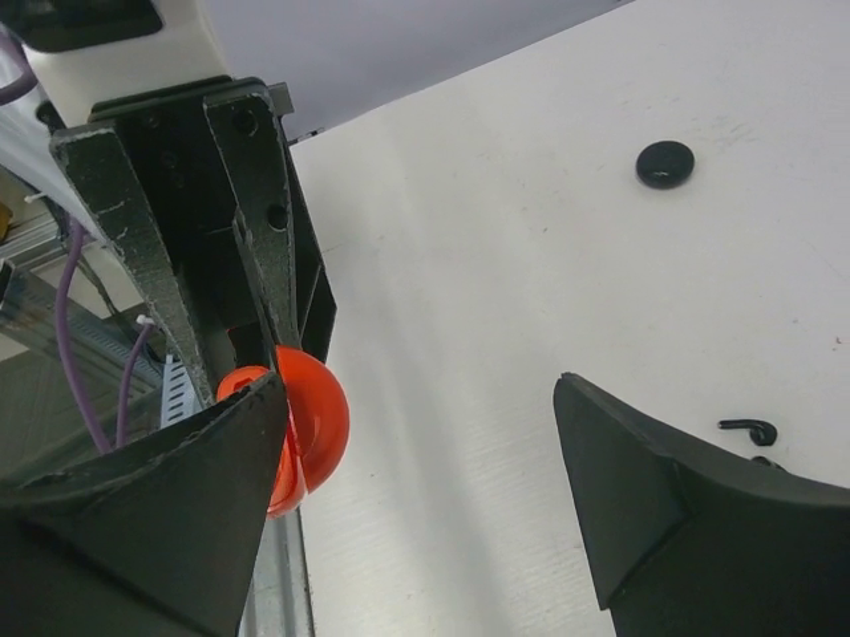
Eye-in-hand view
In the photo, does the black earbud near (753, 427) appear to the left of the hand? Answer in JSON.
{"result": false}

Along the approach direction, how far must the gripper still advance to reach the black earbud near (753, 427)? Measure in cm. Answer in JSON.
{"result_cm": 7.9}

